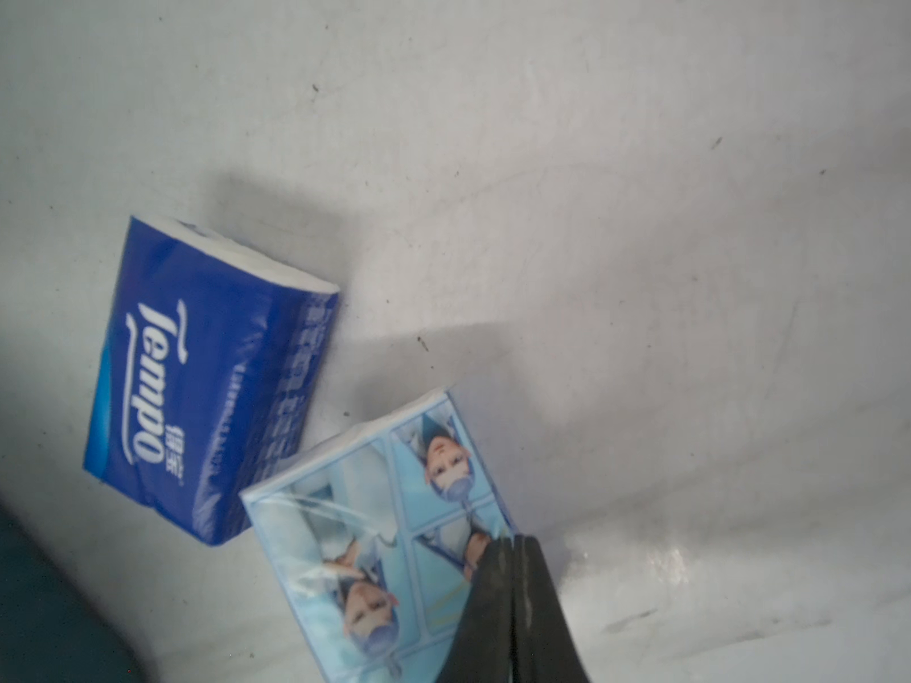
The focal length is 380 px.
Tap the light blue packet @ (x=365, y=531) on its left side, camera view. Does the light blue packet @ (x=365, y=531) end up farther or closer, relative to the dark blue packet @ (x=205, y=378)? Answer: farther
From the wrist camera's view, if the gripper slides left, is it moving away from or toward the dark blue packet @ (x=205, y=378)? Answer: toward
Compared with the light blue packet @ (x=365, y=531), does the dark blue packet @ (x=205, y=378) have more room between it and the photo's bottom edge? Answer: yes
